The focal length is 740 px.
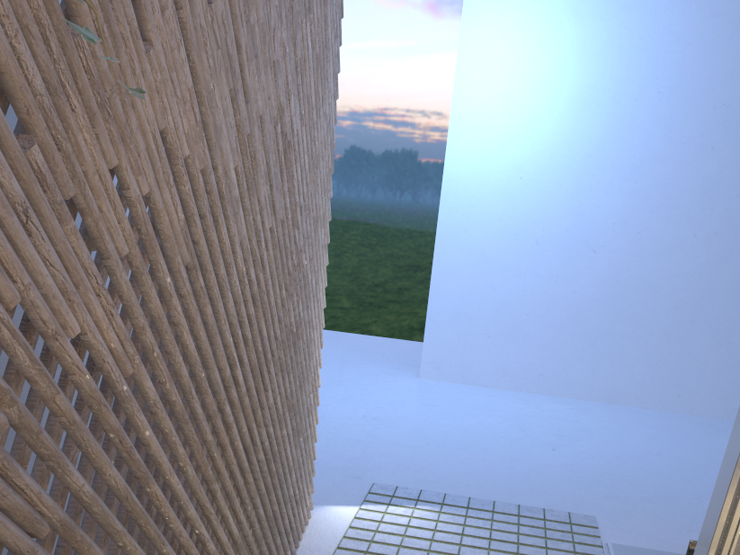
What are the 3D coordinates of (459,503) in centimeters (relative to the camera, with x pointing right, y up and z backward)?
(61, -146, -489)

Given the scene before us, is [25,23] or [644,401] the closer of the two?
[25,23]

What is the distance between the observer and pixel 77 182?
1.28 m

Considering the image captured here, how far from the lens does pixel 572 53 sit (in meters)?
8.38

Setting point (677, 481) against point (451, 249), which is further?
point (451, 249)

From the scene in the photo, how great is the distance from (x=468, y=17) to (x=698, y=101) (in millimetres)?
2359

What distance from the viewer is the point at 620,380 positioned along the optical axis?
8430 mm

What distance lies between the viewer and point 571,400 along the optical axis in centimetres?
843

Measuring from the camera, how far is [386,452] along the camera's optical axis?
592cm

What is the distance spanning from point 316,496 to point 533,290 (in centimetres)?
449

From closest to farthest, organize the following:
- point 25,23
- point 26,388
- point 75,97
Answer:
point 25,23
point 75,97
point 26,388

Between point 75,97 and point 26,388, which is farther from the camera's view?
point 26,388

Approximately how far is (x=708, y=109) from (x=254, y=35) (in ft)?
22.4

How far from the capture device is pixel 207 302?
6.57 feet

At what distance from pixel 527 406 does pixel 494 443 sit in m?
1.63

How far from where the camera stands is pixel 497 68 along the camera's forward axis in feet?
28.0

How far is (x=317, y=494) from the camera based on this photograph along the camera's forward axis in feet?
15.9

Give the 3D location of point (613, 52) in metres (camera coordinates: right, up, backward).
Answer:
(2.33, 1.99, -8.31)

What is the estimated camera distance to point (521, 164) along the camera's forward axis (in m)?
8.52

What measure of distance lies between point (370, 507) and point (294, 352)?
5.35ft

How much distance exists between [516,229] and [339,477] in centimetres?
420

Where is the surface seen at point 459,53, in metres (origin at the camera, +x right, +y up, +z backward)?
(0.88, 2.04, -8.58)

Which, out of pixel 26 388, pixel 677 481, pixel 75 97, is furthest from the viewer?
pixel 677 481
